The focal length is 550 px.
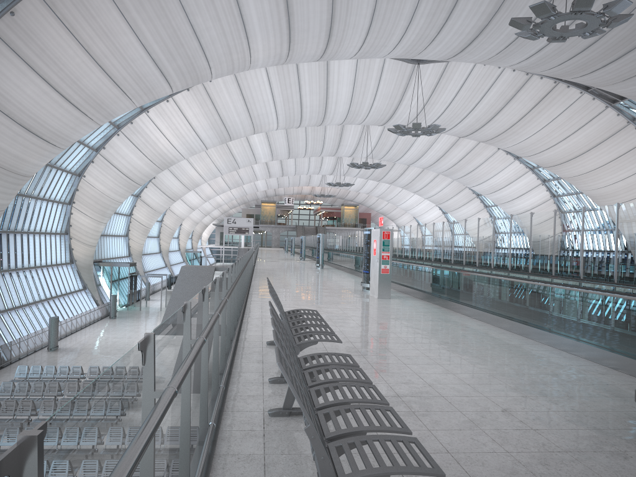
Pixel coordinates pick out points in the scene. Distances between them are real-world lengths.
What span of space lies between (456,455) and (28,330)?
109 ft

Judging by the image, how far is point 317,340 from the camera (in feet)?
17.3

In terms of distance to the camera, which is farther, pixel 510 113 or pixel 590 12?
pixel 510 113

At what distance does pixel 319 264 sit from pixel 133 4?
49.6 feet

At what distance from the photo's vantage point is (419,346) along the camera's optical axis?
25.0 feet

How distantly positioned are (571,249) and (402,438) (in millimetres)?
8932

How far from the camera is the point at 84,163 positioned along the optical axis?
39160 millimetres

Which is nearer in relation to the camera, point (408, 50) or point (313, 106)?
point (408, 50)

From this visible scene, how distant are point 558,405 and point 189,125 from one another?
39132 millimetres

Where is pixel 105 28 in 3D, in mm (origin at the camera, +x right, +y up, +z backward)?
(-8453, 8378, -21950)

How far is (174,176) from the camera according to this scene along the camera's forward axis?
193 ft

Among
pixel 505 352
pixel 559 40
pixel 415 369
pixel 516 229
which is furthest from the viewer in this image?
pixel 559 40

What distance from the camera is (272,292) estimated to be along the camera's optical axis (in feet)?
20.0

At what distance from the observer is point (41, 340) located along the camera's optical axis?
3098 centimetres

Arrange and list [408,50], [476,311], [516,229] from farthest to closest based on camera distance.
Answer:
[408,50], [516,229], [476,311]

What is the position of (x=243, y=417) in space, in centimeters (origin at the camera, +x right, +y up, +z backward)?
(-58, -141, -434)

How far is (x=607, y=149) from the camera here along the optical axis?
44083mm

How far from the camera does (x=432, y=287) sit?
45.4 feet

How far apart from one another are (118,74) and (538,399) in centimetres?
2368

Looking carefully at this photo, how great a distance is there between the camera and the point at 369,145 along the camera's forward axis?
61925 millimetres

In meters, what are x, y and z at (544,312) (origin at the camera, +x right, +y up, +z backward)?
(3.45, -1.12, -8.39)

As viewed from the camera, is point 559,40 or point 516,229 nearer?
point 516,229

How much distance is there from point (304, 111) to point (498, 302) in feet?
116
